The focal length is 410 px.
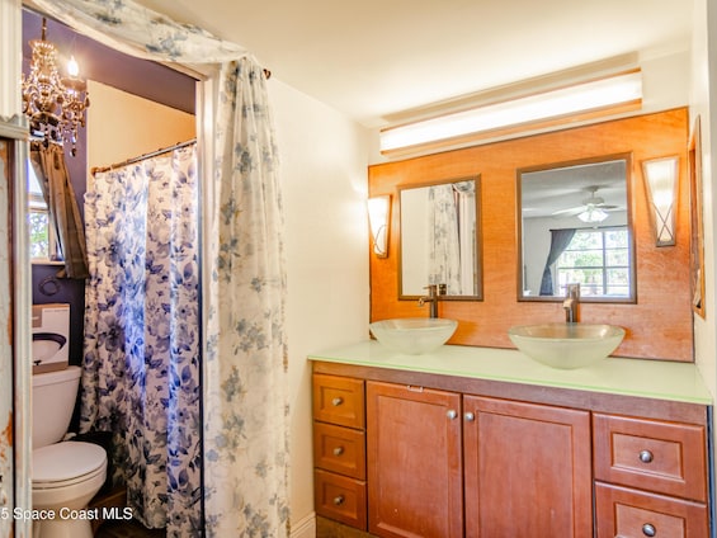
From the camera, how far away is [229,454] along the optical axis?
5.12ft

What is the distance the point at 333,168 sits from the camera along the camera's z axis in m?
2.36

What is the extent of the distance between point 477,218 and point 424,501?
1.42 meters

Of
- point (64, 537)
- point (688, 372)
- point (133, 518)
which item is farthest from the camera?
point (133, 518)

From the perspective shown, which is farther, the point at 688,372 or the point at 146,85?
the point at 146,85

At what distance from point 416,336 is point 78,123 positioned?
1.97 meters

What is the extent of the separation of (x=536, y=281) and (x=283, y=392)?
4.42ft

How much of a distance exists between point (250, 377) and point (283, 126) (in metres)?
1.21

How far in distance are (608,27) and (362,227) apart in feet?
5.03

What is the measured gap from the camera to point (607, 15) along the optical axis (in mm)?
1521

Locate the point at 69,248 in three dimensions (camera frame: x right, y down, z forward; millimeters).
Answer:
(-1661, -120, 2431)

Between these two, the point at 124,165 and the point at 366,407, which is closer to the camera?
the point at 366,407

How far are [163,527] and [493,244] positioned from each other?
7.40 ft

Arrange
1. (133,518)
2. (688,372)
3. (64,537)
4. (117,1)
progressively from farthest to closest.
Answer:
(133,518), (64,537), (688,372), (117,1)

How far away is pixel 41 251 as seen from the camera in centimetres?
238

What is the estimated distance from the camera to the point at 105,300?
95.6 inches

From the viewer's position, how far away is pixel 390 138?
8.02ft

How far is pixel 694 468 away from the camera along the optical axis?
1261mm

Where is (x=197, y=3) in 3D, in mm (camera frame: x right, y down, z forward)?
(-560, -928, 1462)

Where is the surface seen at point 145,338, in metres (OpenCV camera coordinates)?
(-1.10, 0.36, 2.18)

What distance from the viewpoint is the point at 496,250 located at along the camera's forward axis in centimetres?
220

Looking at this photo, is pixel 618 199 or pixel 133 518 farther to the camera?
pixel 133 518

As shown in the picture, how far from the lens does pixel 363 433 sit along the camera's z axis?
77.0 inches
